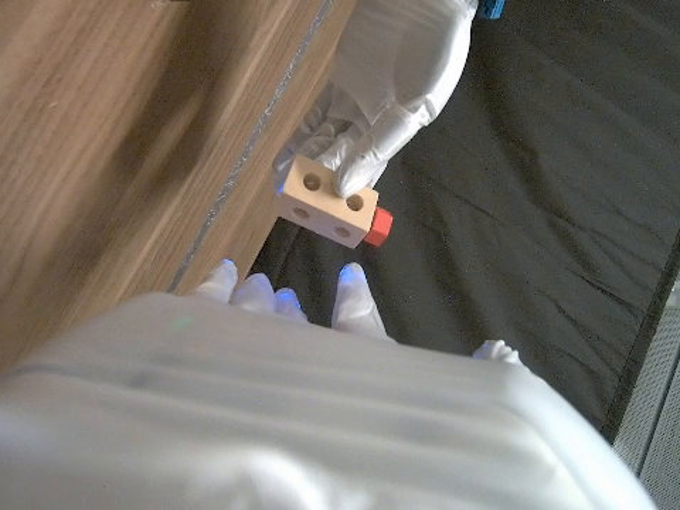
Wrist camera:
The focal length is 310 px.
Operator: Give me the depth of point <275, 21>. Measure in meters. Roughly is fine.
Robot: 0.35
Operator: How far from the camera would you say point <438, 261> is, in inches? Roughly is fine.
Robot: 27
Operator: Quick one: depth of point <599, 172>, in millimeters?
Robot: 725
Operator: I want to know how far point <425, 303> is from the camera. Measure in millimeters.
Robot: 670
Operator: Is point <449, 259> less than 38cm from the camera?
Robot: No.
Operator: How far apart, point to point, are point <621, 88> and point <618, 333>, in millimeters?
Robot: 519
